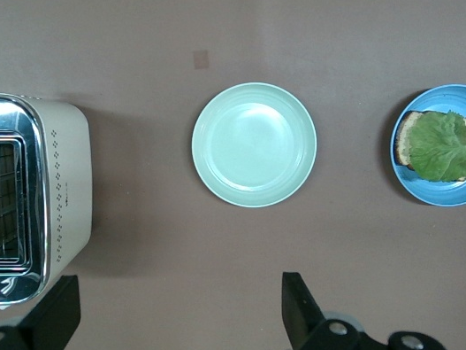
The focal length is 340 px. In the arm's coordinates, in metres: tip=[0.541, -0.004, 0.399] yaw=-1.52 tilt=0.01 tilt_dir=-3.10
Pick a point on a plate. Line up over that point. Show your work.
Plate: pixel (253, 138)
Spot straight below the gripper: (198, 167)
Offset right in the image: about 0.090 m
Offset up in the image: about 0.042 m
Image right, in the arm's axes = (cos(yaw), sin(yaw)) = (cos(-1.52), sin(-1.52)) = (0.051, -0.999)
Image up, in the arm's axes = (-sin(yaw), cos(yaw)) = (0.999, 0.051)
Move = offset right * image right + offset up * image up = 0.090 * (0.051, -0.999) + 0.042 * (0.999, 0.051) = (0.047, -0.088) m
Goal = tip + move = (0.541, -0.004) + (0.047, -0.088) = (0.588, -0.092) m
Length of the move = sqrt(0.047^2 + (-0.088)^2) = 0.100 m
Lined up before the move (within 0.02 m)? 0.100 >= 0.02, so no
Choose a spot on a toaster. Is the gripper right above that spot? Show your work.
Toaster: pixel (26, 143)
Spot straight below the gripper: (198, 167)
Offset right in the image: about -0.191 m
Offset up in the image: about 0.053 m
Image right, in the arm's axes = (cos(yaw), sin(yaw)) = (cos(-1.52), sin(-1.52)) = (0.051, -0.999)
Image up, in the arm's axes = (-sin(yaw), cos(yaw)) = (0.999, 0.051)
Move = offset right * image right + offset up * image up = -0.191 * (0.051, -0.999) + 0.053 * (0.999, 0.051) = (0.043, 0.194) m
Goal = tip + move = (0.541, -0.004) + (0.043, 0.194) = (0.584, 0.190) m
Length of the move = sqrt(0.043^2 + 0.194^2) = 0.199 m
Lined up (within 0.02 m)? 0.199 >= 0.02, so no
